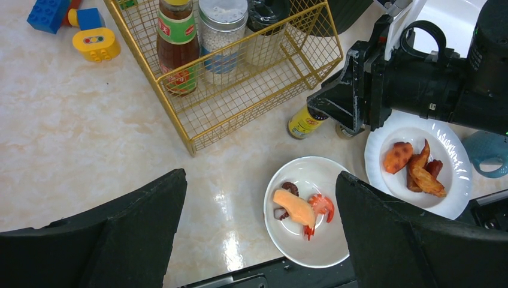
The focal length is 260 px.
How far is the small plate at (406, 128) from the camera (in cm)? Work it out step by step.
Physical span ~ 20.6 cm
Edge pixels: (368, 138), (471, 182)
Span in the image = sqrt((471 - 368)**2 + (182 - 138)**2) = 112 px
Depth = focal length * physical span / span in the image = 260 * 20.6 / 112 = 47.8 cm
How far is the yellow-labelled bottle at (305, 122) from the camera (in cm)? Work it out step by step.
Physical span ~ 3.8 cm
Edge pixels: (296, 113), (313, 130)
Span in the image = sqrt((313 - 296)**2 + (130 - 113)**2) = 24 px
Depth = focal length * physical span / span in the image = 260 * 3.8 / 24 = 41.2 cm
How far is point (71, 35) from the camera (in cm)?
44.1
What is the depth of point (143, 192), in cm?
10.6
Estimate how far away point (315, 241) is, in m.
0.41
